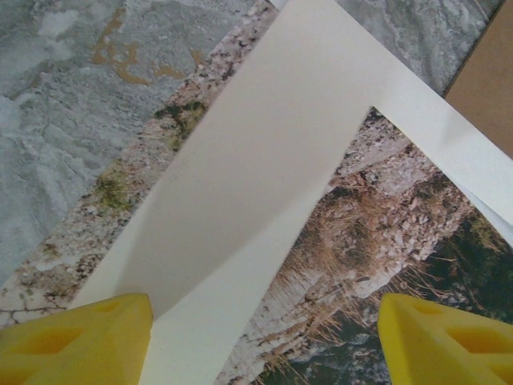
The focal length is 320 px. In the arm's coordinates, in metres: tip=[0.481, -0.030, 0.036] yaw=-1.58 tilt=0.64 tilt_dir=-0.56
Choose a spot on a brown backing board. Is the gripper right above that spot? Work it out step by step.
Brown backing board: pixel (479, 92)
Spot straight below the gripper: (250, 300)
Error right in the picture ~ 0.113 m
Error up in the picture ~ 0.086 m
Picture right, in the arm's axes = (cos(yaw), sin(yaw)) = (cos(-1.58), sin(-1.58)) = (-0.009, -1.000)
Picture up, in the arm's axes = (-sin(yaw), cos(yaw)) = (1.000, -0.009)
Move = error right * picture right + error up * picture up = 0.113 * (-0.009, -1.000) + 0.086 * (1.000, -0.009) = (0.085, -0.114) m
Goal = tip + move = (0.481, -0.030) + (0.085, -0.114) = (0.566, -0.144) m
Length of the move = sqrt(0.085**2 + (-0.114)**2) = 0.142 m
Lined up (within 0.02 m)? 0.142 >= 0.02, so no
